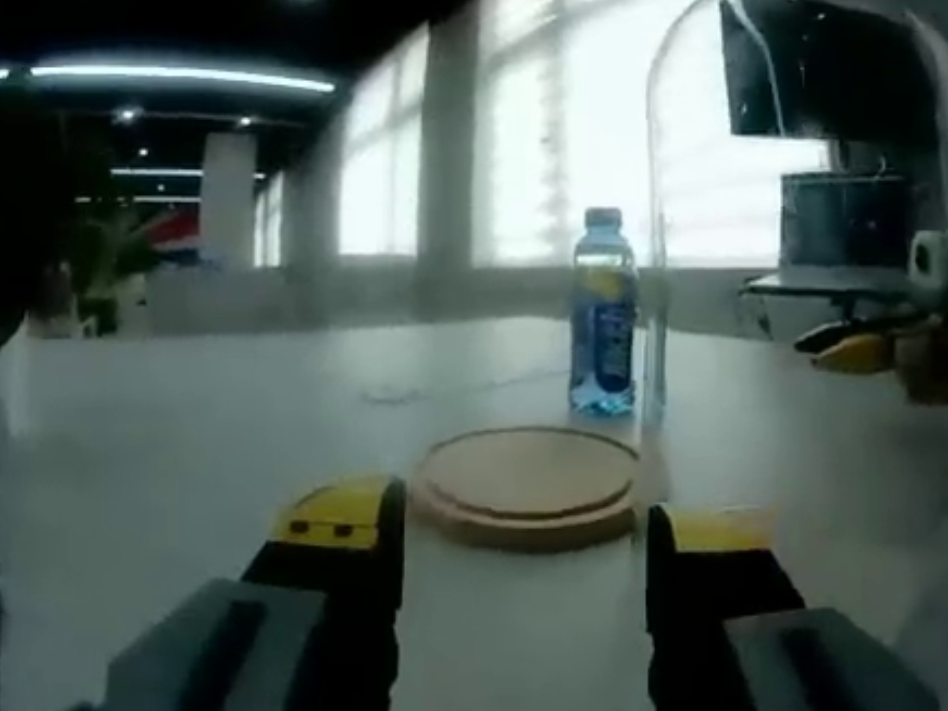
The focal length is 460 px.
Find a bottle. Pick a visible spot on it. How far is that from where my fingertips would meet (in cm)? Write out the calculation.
Where the fingertips would meet: at (531, 478), depth ≈ 12.4 cm
Bottle: at (605, 268), depth ≈ 45.2 cm
Forward = object depth - fingertip depth = 45.2 - 12.4 = 32.8 cm
Right of the fingertips ≈ 6.7 cm
Down from the fingertips ≈ -8.2 cm
Total distance = √(forward² + right² + down²) = √(32.8² + 6.7² + (-8.2)²) = 34.5 cm
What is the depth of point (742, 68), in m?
0.87
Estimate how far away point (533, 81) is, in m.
2.02
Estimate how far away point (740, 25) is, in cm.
86.1
